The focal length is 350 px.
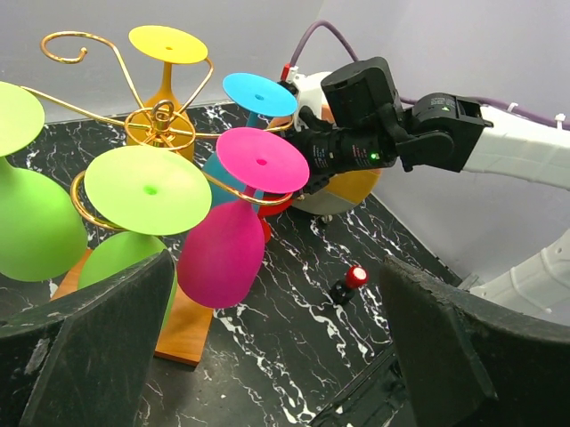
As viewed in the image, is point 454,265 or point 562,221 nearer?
point 562,221

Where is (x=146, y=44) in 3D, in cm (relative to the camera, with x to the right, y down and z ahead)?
(-12.6, -16.3, 33.0)

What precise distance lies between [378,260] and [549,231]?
333mm

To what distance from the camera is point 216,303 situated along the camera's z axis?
1.139 feet

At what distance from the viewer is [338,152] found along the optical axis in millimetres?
418

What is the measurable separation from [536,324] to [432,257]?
0.808 meters

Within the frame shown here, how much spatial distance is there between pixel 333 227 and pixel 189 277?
48.1cm

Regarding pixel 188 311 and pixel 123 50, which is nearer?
pixel 188 311

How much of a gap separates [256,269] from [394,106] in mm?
218

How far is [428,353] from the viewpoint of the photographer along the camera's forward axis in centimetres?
9.8

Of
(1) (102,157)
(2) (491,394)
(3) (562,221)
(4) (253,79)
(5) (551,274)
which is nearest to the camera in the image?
(2) (491,394)

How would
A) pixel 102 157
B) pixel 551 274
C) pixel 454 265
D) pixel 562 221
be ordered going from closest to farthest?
1. pixel 102 157
2. pixel 551 274
3. pixel 562 221
4. pixel 454 265

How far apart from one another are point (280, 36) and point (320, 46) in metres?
0.116

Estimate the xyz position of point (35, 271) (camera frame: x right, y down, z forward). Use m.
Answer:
(-0.216, 0.050, 0.306)

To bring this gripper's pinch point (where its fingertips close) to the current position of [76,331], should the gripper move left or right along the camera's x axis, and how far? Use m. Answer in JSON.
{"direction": "left", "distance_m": 0.045}

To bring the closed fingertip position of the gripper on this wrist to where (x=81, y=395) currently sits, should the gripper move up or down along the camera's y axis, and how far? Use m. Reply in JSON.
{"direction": "down", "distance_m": 0.024}

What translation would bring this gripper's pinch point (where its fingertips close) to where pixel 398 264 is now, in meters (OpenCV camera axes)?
(0.045, -0.001, -0.023)

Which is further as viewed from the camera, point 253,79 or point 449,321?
point 253,79

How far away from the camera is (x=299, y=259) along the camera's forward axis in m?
0.672

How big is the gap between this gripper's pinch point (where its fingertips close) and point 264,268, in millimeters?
487

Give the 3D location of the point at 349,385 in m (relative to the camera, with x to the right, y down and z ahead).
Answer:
(0.111, 0.265, 0.540)

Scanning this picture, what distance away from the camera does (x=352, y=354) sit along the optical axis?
0.577m

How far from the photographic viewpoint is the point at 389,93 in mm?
355

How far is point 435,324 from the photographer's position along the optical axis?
0.095 metres

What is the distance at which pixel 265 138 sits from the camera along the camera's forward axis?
0.940ft

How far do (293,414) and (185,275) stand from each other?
28.7cm

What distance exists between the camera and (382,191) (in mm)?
924
